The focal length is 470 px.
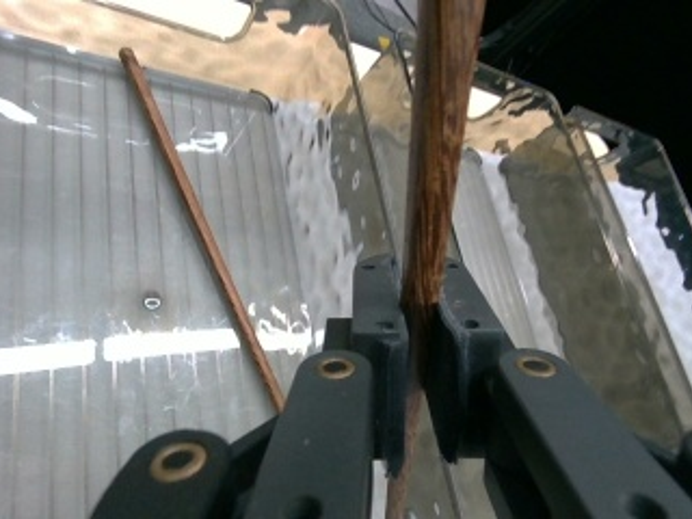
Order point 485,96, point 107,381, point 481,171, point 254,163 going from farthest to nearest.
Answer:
point 481,171, point 485,96, point 254,163, point 107,381

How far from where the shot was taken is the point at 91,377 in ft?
0.596

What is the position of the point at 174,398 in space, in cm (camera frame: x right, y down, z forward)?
(-7.0, 5.7, 19.4)

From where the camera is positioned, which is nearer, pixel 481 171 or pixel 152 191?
pixel 152 191

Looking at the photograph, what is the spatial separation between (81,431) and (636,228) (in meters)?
0.478

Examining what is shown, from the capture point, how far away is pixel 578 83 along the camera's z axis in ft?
4.042

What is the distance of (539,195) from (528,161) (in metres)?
0.030

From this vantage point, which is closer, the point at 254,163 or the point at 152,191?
the point at 152,191

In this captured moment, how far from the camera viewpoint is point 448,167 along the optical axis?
2.91 inches

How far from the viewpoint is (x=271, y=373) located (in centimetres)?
21.4

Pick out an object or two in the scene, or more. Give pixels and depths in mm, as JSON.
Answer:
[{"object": "brown chopstick", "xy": [440, 139], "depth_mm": 71}]

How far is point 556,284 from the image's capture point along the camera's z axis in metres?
0.333

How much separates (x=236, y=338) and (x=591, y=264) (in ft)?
0.785

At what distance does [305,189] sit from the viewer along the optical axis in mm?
245

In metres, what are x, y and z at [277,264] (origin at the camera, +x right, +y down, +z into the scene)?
(-0.035, 0.003, 0.244)

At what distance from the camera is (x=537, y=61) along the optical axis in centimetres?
133.9

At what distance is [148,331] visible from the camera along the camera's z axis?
199mm
